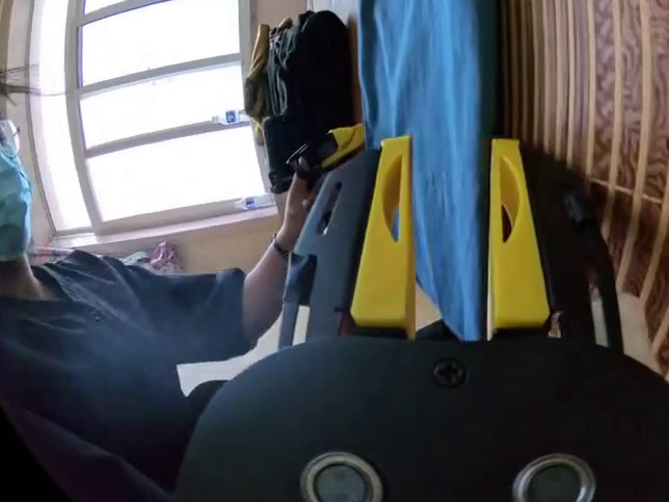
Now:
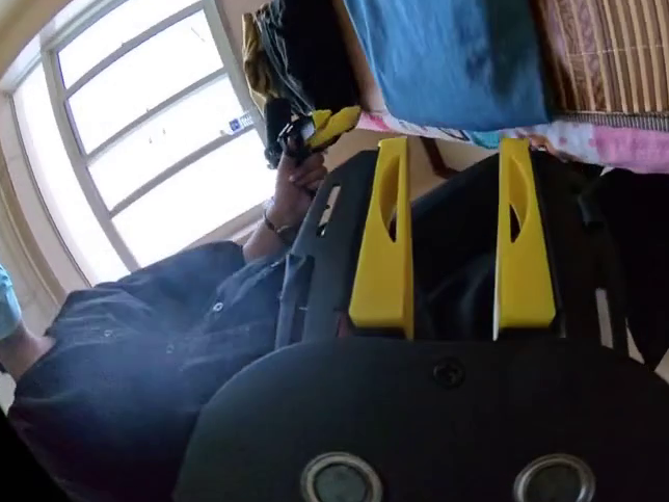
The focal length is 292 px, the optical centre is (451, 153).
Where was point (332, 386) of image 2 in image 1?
on the gripper
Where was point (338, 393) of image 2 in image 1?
on the gripper
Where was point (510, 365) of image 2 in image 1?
on the gripper
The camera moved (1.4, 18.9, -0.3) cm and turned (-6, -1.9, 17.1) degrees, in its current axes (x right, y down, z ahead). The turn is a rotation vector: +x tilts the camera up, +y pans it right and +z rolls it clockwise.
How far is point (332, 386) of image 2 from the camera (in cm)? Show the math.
In image 1: it moves with the camera, so can't triangulate
Depth ≈ 4.1 cm
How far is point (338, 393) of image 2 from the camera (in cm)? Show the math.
In image 1: it moves with the camera, so can't triangulate
Depth ≈ 4.0 cm
